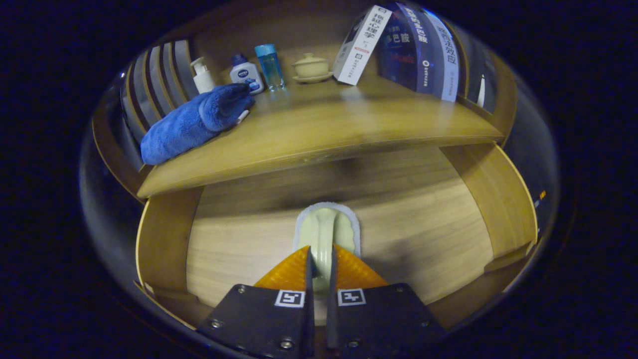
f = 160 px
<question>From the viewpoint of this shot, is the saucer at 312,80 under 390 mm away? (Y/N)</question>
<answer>Y</answer>
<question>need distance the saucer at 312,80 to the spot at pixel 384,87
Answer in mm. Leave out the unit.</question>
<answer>135</answer>
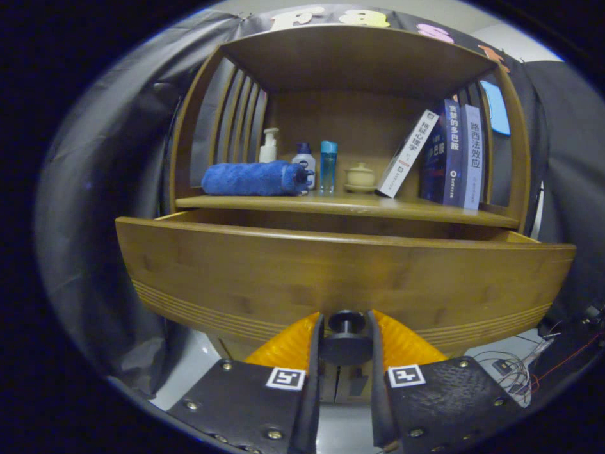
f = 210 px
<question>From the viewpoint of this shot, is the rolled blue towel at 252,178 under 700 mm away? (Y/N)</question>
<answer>Y</answer>
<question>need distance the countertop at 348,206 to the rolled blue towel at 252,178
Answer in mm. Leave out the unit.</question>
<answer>159</answer>
